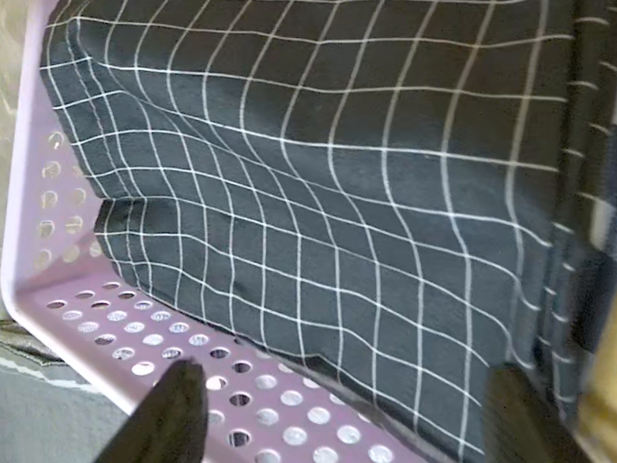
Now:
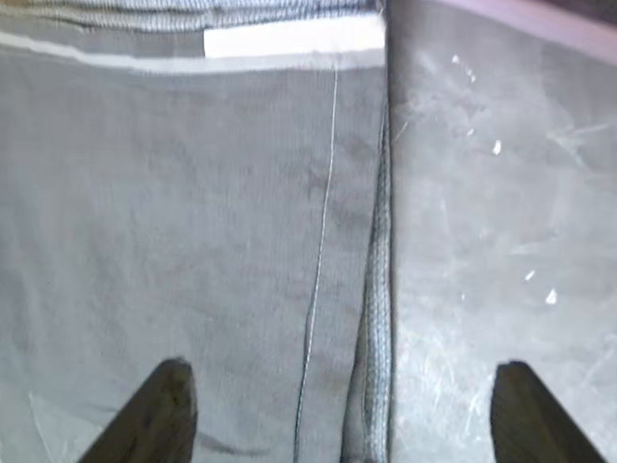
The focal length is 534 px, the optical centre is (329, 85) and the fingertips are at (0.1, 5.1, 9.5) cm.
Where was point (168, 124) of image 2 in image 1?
[109, 428]
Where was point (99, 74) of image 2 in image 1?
[61, 390]
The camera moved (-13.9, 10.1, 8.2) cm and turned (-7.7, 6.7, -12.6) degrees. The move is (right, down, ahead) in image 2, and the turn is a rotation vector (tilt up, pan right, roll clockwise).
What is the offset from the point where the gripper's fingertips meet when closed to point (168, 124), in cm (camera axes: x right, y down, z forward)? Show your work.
In image 1: (109, 428)
Lens distortion: small
With the camera's turn undone = (109, 428) rotated by (7.7, -6.7, 12.6) degrees = (-12, 291)
Parallax in x = -12 - 168 = -180 px
Pixels from centre = -12 - 329 = -341 px
Depth = (focal length · move right - pixels from centre · move ahead) / parallax = (534 · (-13.9) - (-341) · 8.2) / (-180) = (-7422.6 - (-2796.2)) / (-180) = -4626.4 / (-180) = 25.7 cm
Right of the camera = (x - centre x) · depth / focal length = (168 - 329) · 25.7 / 534 = -7.7 cm
Down from the camera = (y - centre y) · depth / focal length = (124 - 85) · 25.7 / 534 = 1.9 cm
From the fingertips = (right, down, depth) - fingertips = (-7.7, 1.9, 25.7) - (0.1, 5.1, 9.5) = (-7.8, -3.2, 16.2) cm
If I closed now, would that point be between the fingertips? no
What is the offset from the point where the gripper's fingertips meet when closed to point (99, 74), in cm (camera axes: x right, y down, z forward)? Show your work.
In image 1: (61, 390)
Lens distortion: small, but non-square pixels can throw off triangulation
Estimated depth ≈ 26.7 cm
Right of the camera = (x - centre x) · depth / focal length = (99 - 329) · 26.7 / 534 = -11.5 cm
Down from the camera = (y - centre y) · depth / focal length = (74 - 85) · 26.7 / 534 = -0.5 cm
From the fingertips = (right, down, depth) - fingertips = (-11.5, -0.5, 26.7) - (0.1, 5.1, 9.5) = (-11.6, -5.6, 17.2) cm
If I closed now, would that point be between the fingertips? no
